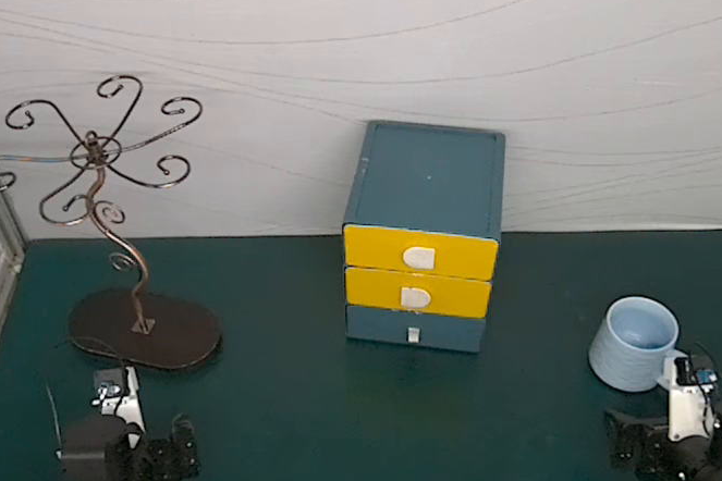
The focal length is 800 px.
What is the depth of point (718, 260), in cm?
124.2
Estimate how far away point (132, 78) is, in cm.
95.1
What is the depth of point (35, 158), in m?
0.88
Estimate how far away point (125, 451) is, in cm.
75.8
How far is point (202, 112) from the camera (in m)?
0.90
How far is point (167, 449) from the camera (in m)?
0.86
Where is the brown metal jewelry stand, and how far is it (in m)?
(119, 324), 1.107 m
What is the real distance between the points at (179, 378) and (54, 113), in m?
0.36
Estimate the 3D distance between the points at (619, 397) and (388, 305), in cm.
34.3
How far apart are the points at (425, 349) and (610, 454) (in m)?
0.30
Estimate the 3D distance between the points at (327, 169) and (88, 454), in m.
0.60
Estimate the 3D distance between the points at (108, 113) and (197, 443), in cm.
39.3
